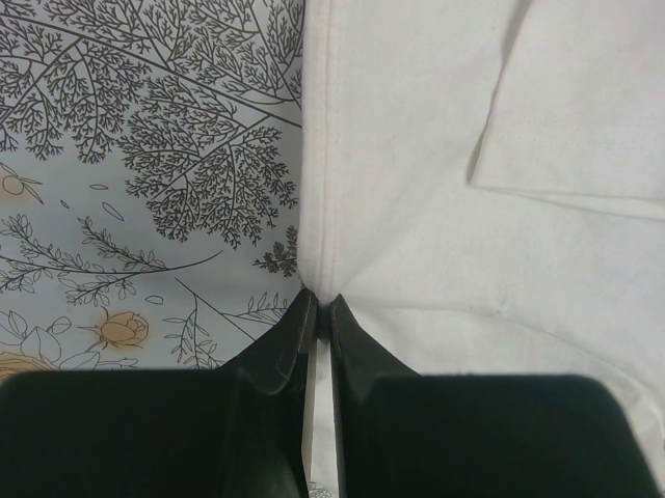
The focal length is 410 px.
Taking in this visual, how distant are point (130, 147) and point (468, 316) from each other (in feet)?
0.511

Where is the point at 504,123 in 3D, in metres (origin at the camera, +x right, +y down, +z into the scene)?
(0.068, -0.049, 0.153)

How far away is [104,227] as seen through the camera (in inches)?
5.90

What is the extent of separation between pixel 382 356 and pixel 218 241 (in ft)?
0.300

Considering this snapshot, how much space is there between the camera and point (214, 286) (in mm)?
165

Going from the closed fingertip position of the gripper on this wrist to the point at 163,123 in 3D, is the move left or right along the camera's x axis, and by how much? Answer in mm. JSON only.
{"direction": "left", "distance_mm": 53}

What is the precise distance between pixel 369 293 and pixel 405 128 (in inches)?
2.66

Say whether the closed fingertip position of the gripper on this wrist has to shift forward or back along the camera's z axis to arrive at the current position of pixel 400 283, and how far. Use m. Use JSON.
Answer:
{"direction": "forward", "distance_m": 0.023}

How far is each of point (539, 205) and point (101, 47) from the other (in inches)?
6.80

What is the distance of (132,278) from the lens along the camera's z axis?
0.524ft

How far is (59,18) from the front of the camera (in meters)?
0.122

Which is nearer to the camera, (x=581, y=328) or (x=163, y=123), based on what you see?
(x=163, y=123)

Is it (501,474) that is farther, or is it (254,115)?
(254,115)

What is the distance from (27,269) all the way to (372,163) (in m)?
0.137

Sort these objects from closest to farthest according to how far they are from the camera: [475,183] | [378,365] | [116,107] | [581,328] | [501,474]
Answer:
[501,474], [378,365], [116,107], [475,183], [581,328]

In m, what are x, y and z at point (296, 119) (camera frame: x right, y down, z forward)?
(-0.010, -0.046, 0.142)

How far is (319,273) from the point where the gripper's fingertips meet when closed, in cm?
1.9

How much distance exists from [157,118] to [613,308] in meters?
0.217

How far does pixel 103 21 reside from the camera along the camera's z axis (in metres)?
0.124

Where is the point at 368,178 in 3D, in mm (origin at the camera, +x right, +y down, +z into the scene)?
(17, -28, 155)

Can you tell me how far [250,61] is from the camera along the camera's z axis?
133mm

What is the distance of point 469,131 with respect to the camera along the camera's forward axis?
152 millimetres

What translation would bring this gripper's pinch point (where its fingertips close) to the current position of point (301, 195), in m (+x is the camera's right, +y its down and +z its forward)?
(-0.007, -0.039, 0.004)

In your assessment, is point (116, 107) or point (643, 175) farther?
point (643, 175)

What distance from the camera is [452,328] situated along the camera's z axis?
188 millimetres

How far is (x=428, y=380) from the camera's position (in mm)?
34

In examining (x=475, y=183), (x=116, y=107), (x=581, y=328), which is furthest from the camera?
(x=581, y=328)
